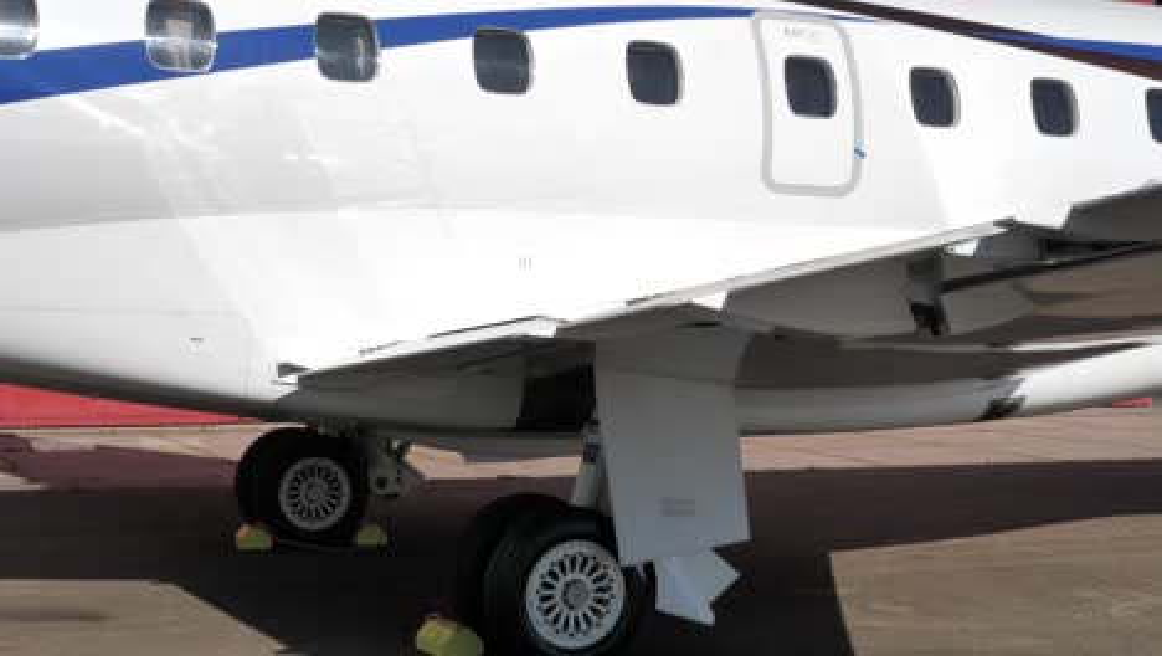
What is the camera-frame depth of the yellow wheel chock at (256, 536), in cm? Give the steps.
Edges: (233, 539), (273, 539)
Actual size across the view ≈ 24.5 cm
Apparent size = 273 − 233 = 40 px
Focal length ≈ 1470 px
Distance from the camera = focal length × actual size ÷ apparent size = 1470 × 24.5 ÷ 40 = 900.4 cm
